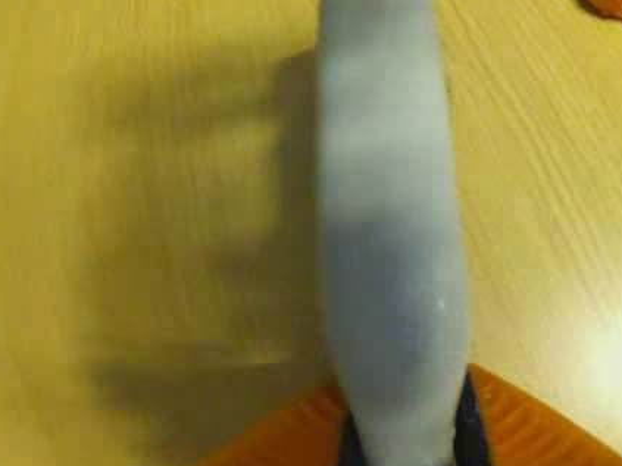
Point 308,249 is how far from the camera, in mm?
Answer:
That's 168 millimetres.
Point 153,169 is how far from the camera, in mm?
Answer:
That's 191 millimetres.
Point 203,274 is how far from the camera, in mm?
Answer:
That's 175 millimetres.
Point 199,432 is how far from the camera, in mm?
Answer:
That's 163 millimetres.
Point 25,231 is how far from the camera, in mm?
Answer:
That's 202 millimetres.
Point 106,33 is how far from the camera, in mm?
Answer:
That's 217 millimetres.
